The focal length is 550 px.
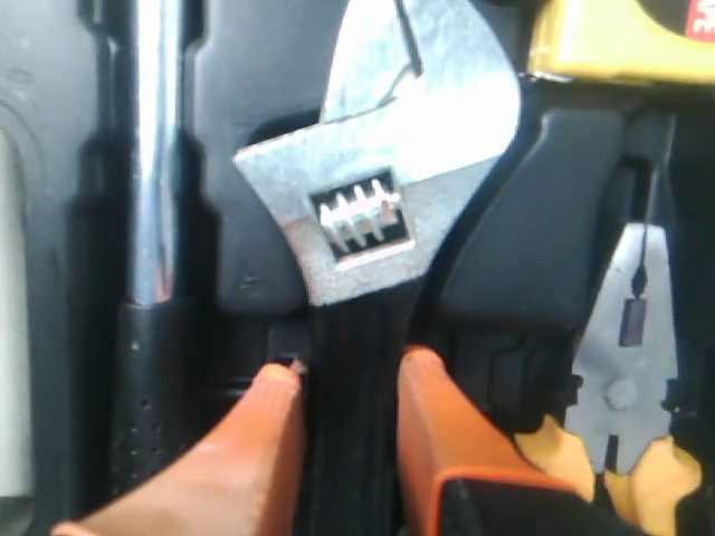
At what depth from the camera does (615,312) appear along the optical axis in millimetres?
120

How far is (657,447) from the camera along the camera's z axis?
0.125m

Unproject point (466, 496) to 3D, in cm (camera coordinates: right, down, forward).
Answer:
(1.3, 3.0, 6.7)

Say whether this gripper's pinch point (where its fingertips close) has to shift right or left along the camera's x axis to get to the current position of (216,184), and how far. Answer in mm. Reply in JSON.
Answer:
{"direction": "left", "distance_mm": 27}

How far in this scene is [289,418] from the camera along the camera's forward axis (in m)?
0.093

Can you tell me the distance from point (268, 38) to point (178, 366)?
0.068 metres

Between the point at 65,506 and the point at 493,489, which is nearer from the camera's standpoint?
the point at 493,489

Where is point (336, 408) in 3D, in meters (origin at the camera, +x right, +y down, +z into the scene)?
(-0.004, 0.035, 0.117)

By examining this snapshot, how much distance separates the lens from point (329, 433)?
0.390 feet

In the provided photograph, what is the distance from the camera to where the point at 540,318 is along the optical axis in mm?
119

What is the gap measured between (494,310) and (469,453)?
4.5cm

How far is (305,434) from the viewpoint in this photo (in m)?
0.118

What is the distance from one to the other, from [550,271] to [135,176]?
0.087 metres

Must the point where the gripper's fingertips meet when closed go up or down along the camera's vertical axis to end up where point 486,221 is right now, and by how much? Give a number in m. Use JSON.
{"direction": "up", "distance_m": 0.037}

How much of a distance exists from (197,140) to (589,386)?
0.321 ft

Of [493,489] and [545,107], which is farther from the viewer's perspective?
[545,107]

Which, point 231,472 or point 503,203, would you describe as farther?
point 503,203

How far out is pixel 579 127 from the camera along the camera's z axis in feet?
0.367

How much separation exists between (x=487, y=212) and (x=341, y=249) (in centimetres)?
3.1

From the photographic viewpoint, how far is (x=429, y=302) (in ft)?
0.388

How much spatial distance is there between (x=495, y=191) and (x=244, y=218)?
51 mm

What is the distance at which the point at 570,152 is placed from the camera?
113mm

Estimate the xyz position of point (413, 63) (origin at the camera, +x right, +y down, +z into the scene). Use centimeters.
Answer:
(1.0, -3.2, 9.9)

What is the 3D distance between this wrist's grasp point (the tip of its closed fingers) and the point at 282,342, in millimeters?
19

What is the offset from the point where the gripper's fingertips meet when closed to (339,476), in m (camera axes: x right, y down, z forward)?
(-0.003, 0.019, 0.000)
